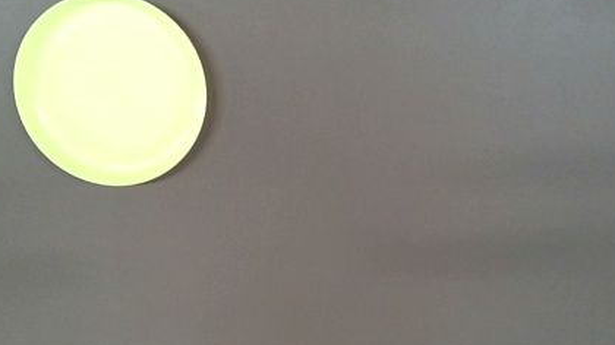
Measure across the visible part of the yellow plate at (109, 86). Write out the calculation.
Real size ≈ 18.7 cm
Opposite edges: (13, 89), (207, 89)
Apparent size = 207 − 13 = 194 px
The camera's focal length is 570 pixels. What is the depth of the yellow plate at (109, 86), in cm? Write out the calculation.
Depth = focal length × real size / apparent size = 570 × 18.7 / 194 = 54.9 cm
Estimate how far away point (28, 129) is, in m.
0.554
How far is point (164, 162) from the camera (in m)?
0.570
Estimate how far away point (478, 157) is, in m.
0.582
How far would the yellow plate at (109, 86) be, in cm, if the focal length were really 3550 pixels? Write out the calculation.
Depth = focal length × real size / apparent size = 3550 × 18.7 / 194 = 342.2 cm
